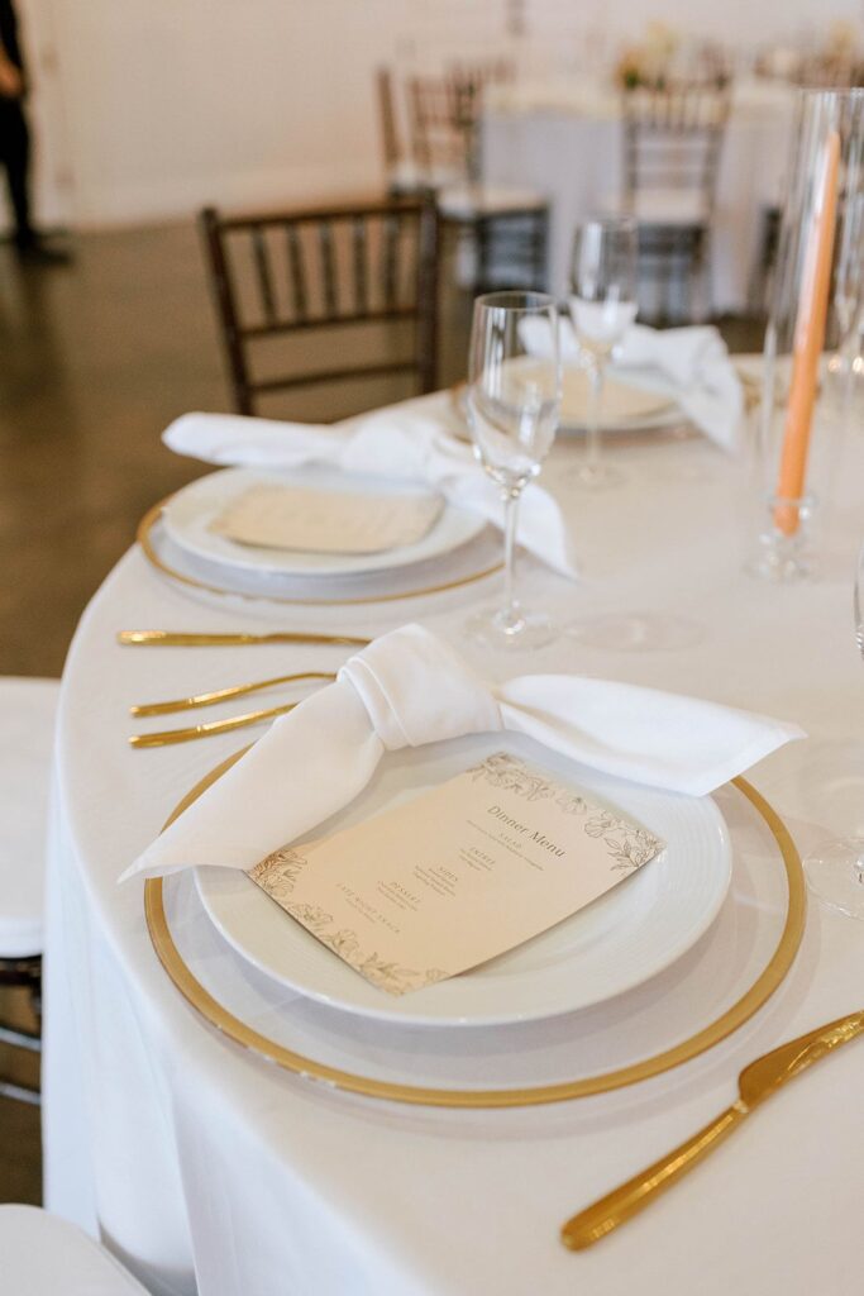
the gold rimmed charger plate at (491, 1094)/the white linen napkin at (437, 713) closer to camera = gold rimmed charger plate
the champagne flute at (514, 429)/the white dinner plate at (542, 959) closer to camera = white dinner plate
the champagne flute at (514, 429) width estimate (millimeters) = 54
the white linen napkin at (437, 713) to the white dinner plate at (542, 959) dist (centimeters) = 20.3
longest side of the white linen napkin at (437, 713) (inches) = 15.2
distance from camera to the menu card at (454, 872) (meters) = 0.976
